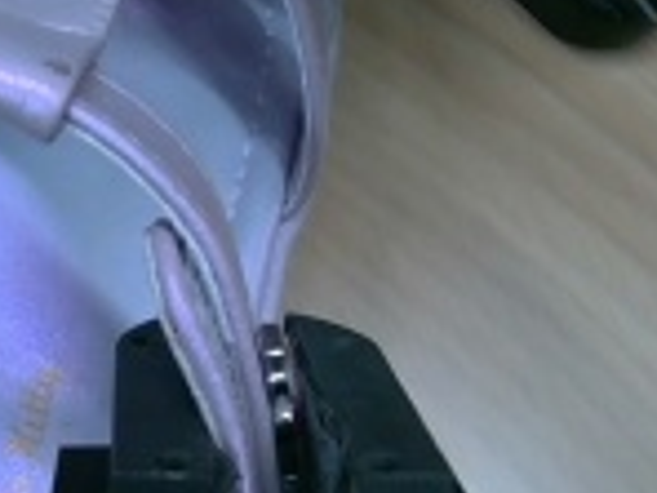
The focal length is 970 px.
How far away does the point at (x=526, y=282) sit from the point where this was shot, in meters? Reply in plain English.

In camera coordinates, the point at (x=526, y=282) has a depth of 0.17m.

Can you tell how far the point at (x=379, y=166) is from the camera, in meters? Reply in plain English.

In this image, the depth of the point at (x=379, y=166) is roughly 0.17m.

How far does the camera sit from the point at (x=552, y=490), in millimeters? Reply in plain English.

The point at (x=552, y=490) lies at roughly 160mm from the camera.

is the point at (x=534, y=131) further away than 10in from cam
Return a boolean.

False

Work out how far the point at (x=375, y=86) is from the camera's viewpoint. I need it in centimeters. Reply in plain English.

The point at (x=375, y=86) appears at a camera distance of 18cm.

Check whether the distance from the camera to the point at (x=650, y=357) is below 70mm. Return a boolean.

False

